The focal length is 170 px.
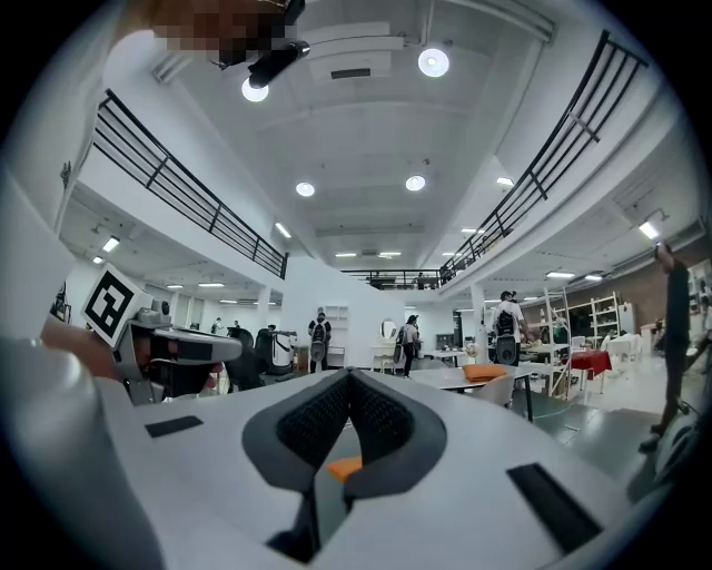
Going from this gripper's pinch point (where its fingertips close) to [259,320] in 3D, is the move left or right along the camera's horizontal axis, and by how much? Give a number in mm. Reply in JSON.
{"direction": "left", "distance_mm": 2635}

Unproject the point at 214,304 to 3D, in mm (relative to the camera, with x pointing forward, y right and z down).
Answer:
(7611, -7593, 965)

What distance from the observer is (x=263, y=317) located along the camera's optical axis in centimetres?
440.6

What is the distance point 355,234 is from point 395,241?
219.9 centimetres

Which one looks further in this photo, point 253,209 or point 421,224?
point 421,224

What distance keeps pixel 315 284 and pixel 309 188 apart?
9.578 feet

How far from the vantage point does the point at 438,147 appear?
3707 millimetres

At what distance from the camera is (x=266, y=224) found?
505.4 centimetres

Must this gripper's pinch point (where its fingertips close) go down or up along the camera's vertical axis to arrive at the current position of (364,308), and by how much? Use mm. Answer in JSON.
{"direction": "down", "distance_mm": 610}

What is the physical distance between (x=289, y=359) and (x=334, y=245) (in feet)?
22.156

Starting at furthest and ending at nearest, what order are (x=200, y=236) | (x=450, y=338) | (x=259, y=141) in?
(x=450, y=338) → (x=259, y=141) → (x=200, y=236)

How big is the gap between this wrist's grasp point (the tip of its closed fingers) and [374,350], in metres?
4.625

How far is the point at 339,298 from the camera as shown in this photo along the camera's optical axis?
509.3 cm

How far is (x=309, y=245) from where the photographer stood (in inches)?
316.71

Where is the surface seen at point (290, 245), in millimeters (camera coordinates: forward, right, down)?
(8594, -3361, -2223)

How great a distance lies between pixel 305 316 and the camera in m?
5.033

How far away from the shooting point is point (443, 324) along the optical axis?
6.866 m

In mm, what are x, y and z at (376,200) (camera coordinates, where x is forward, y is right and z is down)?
(6116, 906, -3358)

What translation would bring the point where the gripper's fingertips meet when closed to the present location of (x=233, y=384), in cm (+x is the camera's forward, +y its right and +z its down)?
(110.2, -108.8, 83.9)

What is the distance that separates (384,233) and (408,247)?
2093mm

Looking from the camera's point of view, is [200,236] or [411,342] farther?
[411,342]

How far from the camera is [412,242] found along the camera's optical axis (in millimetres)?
8640

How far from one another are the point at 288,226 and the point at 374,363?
572.1 centimetres

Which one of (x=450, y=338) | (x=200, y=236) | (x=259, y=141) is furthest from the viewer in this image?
(x=450, y=338)

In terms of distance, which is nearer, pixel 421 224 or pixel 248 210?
pixel 248 210

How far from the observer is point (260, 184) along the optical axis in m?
4.207

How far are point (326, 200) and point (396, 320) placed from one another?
5167 millimetres
